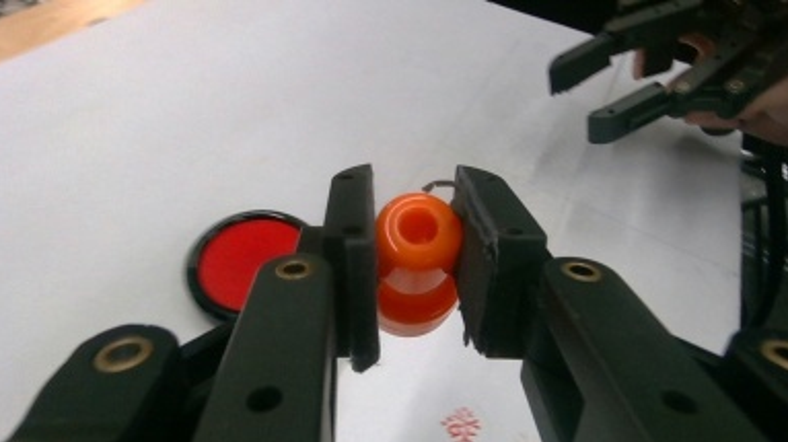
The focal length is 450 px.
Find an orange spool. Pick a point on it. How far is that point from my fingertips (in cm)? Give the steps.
Where the fingertips would meet: pixel (402, 227), depth ~ 10.8 cm
Orange spool: pixel (416, 221), depth ~ 10.5 cm
Forward = object depth - fingertip depth = 10.5 - 10.8 = -0.3 cm
Right of the fingertips ~ 0.3 cm
Down from the fingertips ~ -0.1 cm
Distance = sqrt(forward**2 + right**2 + down**2) = sqrt((-0.3)**2 + 0.3**2 + (-0.1)**2) = 0.4 cm
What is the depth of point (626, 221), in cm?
28.2
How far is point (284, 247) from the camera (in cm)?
22.5
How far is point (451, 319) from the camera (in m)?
0.224
